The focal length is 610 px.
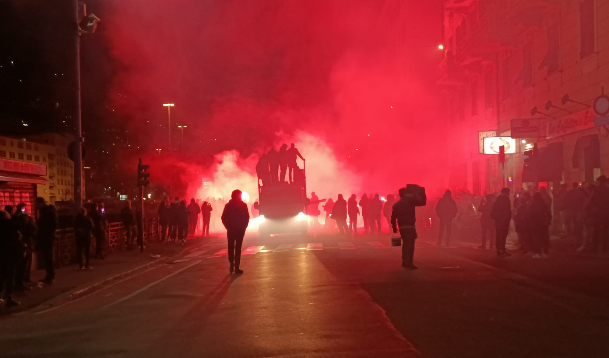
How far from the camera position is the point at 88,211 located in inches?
831

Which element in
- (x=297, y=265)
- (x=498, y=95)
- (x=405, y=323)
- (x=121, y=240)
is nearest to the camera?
(x=405, y=323)

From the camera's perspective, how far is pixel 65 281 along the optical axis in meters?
12.8

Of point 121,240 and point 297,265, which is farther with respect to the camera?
point 121,240

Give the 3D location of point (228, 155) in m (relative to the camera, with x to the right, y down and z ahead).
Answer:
(-7.31, -2.30, 58.94)

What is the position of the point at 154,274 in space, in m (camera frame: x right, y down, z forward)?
(-3.49, 2.23, 14.28)

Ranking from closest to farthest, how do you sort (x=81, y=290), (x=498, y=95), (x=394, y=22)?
(x=81, y=290) → (x=498, y=95) → (x=394, y=22)

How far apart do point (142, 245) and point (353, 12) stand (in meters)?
48.9

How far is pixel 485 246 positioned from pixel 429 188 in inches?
1083

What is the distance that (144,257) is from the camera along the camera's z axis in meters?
18.2

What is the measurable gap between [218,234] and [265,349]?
25.0m

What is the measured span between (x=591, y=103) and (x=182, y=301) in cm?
1553

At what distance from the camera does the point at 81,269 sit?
14852 millimetres

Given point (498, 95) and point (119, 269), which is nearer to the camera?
point (119, 269)

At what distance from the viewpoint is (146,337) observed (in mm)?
6855

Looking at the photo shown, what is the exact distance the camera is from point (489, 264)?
505 inches

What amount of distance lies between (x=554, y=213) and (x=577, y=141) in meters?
2.90

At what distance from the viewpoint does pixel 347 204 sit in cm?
2712

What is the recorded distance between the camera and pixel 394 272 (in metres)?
11.8

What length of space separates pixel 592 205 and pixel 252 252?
941 cm

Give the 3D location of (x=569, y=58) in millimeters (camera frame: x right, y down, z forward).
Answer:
(9150, -4163, 21109)

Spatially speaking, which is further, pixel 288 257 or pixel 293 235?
pixel 293 235

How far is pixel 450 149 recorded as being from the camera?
133 feet
